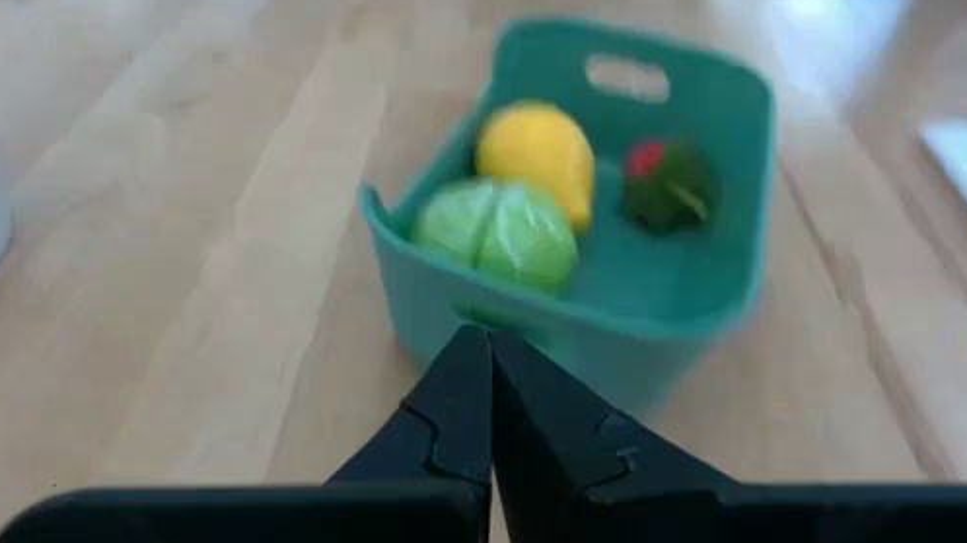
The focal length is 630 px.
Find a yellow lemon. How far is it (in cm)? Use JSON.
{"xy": [536, 150], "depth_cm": 22.2}
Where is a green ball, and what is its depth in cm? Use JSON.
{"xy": [493, 224], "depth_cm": 19.1}
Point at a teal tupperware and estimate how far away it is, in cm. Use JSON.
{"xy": [660, 292], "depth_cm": 22.5}
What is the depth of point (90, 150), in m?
0.277
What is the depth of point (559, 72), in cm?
25.8
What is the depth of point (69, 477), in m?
0.170
